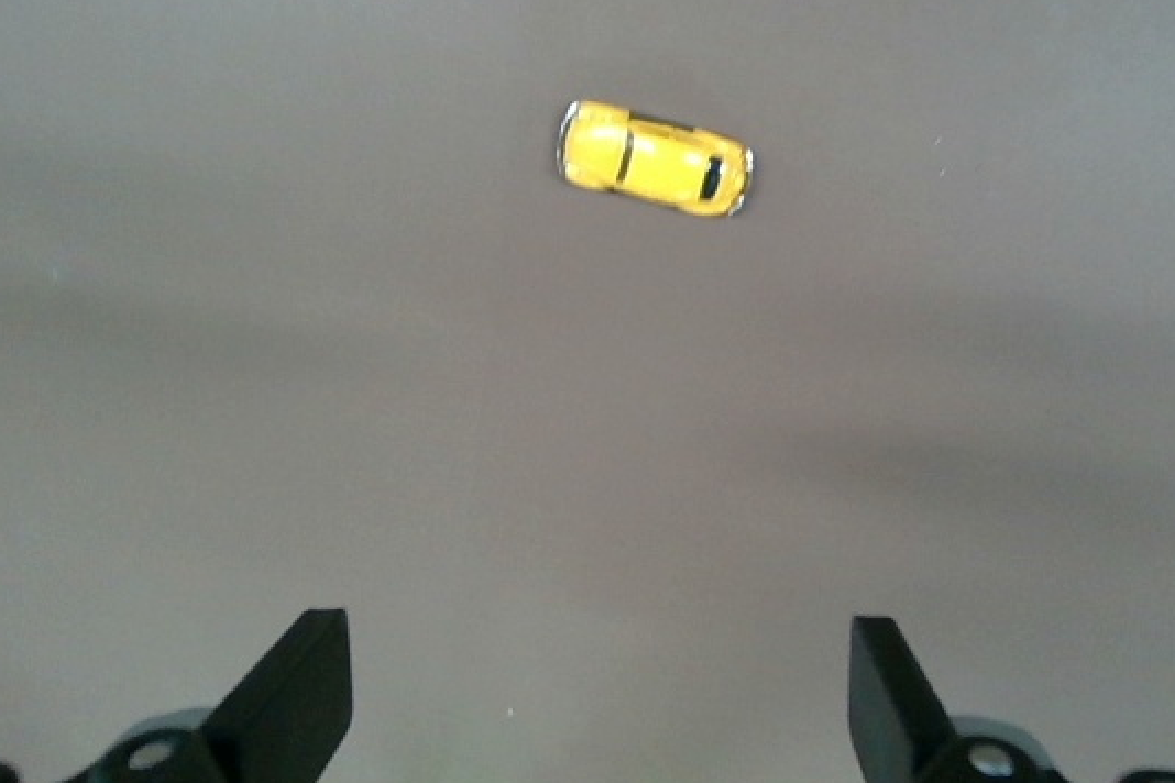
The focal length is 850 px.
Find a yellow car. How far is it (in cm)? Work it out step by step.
Pixel: (617, 150)
Endpoints: (559, 136), (749, 184)
Apparent span = sqrt((749 - 559)^2 + (184 - 136)^2) = 196 px
Physical span ≈ 11.3 cm
Distance = focal length * physical span / apparent span = 850 * 11.3 / 196 = 49.0 cm
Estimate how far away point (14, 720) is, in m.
0.632
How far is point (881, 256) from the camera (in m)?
0.517
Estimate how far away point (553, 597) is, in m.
0.589
